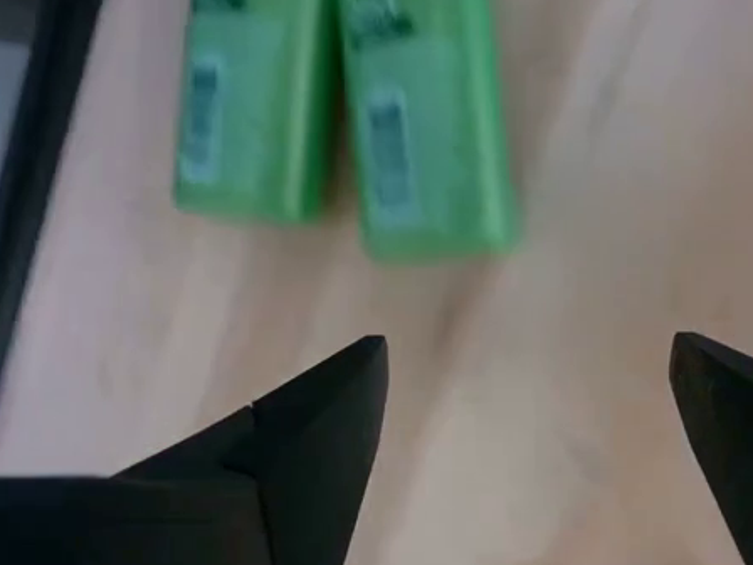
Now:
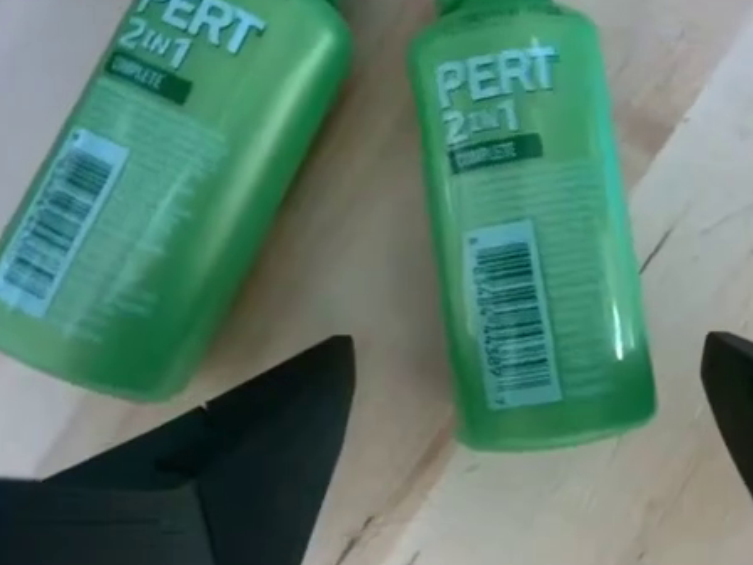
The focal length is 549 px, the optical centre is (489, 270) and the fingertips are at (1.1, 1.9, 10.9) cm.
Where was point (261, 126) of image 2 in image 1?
[301, 9]
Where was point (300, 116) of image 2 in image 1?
out of view
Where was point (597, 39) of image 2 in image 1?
out of view
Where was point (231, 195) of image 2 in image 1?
[298, 66]
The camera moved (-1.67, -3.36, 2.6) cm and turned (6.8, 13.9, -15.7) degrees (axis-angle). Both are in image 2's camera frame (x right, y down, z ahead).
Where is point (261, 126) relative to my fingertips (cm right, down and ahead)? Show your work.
Same point in image 1: (301, 9)
Lens distortion: small
With the camera's turn undone = (301, 9) rotated by (-6.8, -13.9, 15.7) degrees = (230, 2)
Parallax in y = 2 - 126 = -124 px
Pixels from centre = 2 - 270 = -268 px
Depth = (focal length * move down - pixels from centre * move ahead) / parallax = (549 * (-3.36) - (-268) * 2.6) / (-124) = (-1844.64 - (-696.8)) / (-124) = -1147.84 / (-124) = 9.3 cm
Right of the camera = (x - centre x) * depth / focal length = (261 - 489) * 9.3 / 549 = -3.9 cm
Down from the camera = (y - centre y) * depth / focal length = (126 - 270) * 9.3 / 549 = -2.4 cm
From the fingertips = (right, down, depth) - fingertips = (-3.9, -2.4, 9.3) - (1.1, 1.9, 10.9) = (-5.0, -4.3, -1.6) cm
Between the fingers? no
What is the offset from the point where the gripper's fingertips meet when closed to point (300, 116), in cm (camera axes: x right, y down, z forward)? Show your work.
Same point in image 1: out of view, so can't triangulate
Depth by eye: about 9.3 cm
Right of the camera = (x - centre x) * depth / focal length = (300 - 489) * 9.3 / 549 = -3.2 cm
Down from the camera = (y - centre y) * depth / focal length = (116 - 270) * 9.3 / 549 = -2.6 cm
From the fingertips = (right, down, depth) - fingertips = (-3.2, -2.6, 9.3) - (1.1, 1.9, 10.9) = (-4.3, -4.5, -1.6) cm
Between the fingers? no
